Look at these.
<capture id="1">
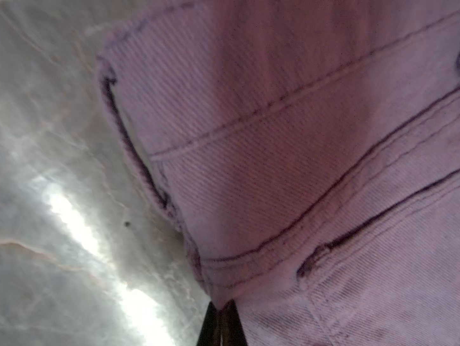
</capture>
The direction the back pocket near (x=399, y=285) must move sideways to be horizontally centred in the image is left.
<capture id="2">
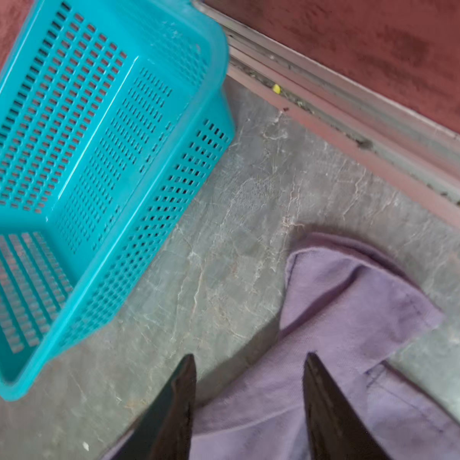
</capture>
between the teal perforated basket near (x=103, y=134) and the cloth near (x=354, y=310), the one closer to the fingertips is the cloth.
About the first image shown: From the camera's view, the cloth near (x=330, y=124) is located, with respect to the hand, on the right.
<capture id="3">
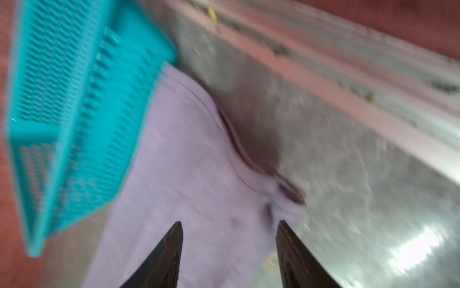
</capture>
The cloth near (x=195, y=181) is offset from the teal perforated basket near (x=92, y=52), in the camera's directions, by 0.066 metres to the right, 0.113 metres down and 0.079 metres forward.
